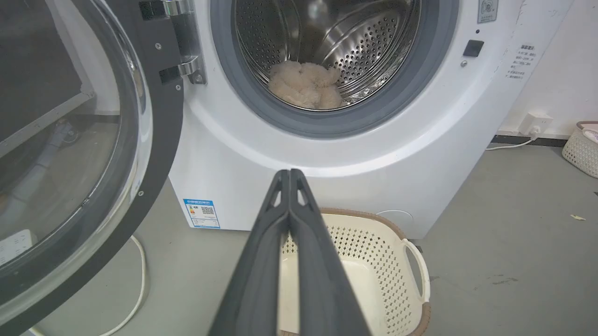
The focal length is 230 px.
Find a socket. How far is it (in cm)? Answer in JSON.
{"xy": [536, 118], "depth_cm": 90.7}
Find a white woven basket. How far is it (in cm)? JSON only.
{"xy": [372, 245], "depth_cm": 52.3}
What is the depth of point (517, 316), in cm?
47.2
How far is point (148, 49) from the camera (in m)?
0.26
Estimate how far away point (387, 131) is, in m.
0.41
